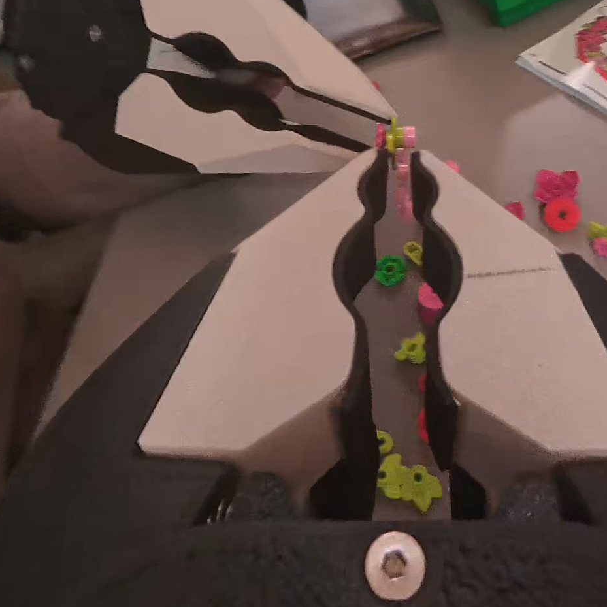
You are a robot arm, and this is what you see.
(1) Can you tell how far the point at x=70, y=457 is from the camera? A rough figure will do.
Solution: 0.07 metres
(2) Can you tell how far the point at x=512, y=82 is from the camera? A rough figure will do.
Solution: 0.28 metres
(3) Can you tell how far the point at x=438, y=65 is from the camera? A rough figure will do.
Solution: 0.32 metres
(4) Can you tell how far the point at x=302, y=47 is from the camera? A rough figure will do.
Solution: 0.14 metres
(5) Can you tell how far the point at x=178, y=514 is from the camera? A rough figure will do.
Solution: 0.07 metres
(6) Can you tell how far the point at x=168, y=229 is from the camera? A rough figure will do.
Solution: 0.35 metres
